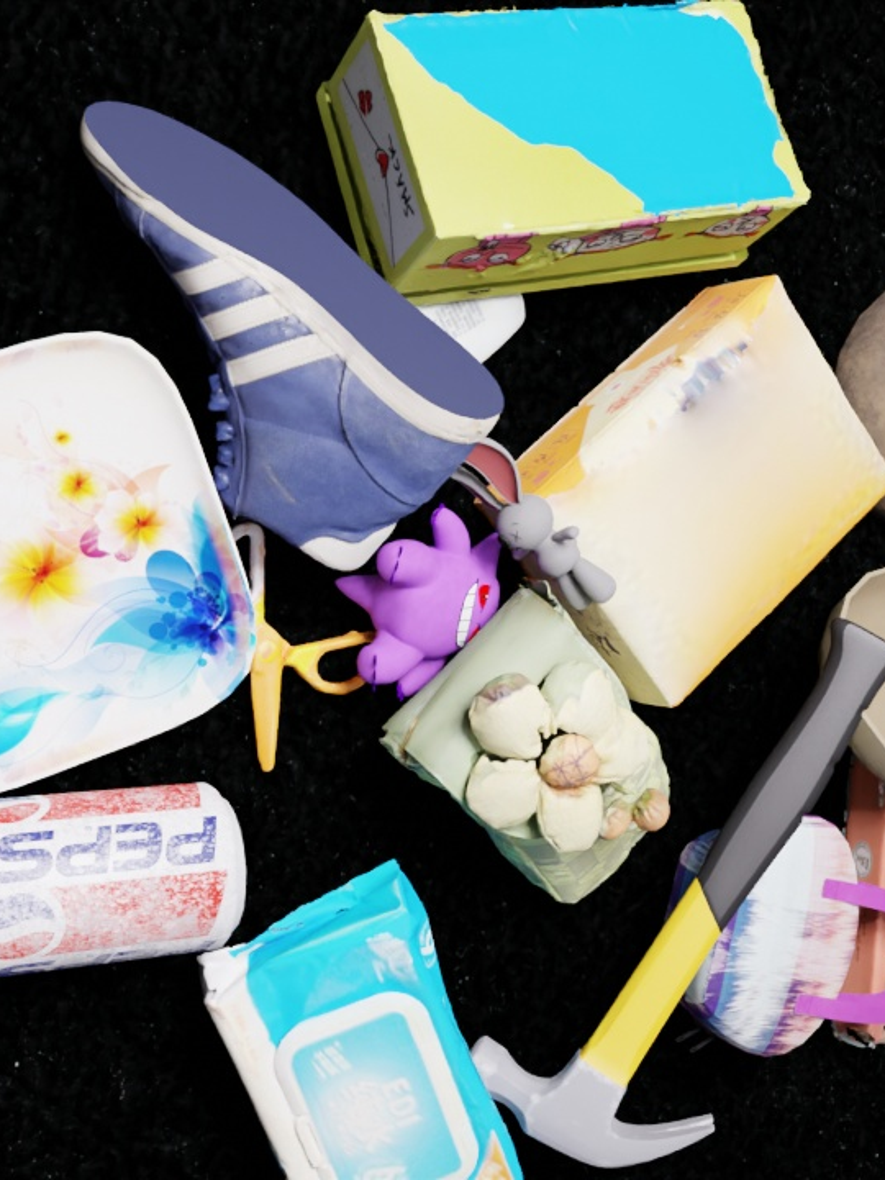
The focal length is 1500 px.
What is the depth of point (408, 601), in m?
0.734
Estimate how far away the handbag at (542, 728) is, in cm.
76.0
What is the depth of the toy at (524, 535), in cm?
73.2
